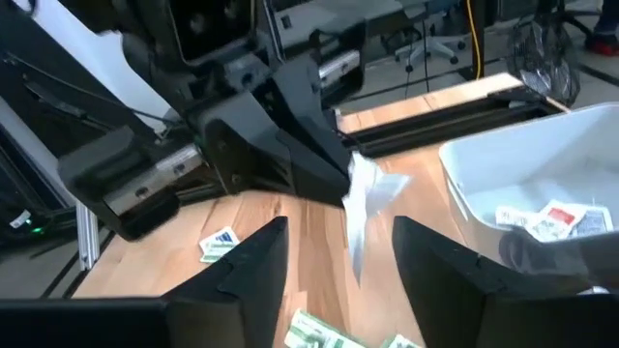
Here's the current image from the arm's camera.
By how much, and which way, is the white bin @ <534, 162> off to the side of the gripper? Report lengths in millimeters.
240 right

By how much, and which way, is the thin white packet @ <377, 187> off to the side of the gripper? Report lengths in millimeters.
16 right

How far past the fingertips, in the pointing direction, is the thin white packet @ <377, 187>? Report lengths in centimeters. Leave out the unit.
2.7

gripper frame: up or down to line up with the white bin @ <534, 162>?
down

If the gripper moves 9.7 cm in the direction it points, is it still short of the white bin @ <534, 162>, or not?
yes

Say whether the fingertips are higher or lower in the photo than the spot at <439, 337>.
higher

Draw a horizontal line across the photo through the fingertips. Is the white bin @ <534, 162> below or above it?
above

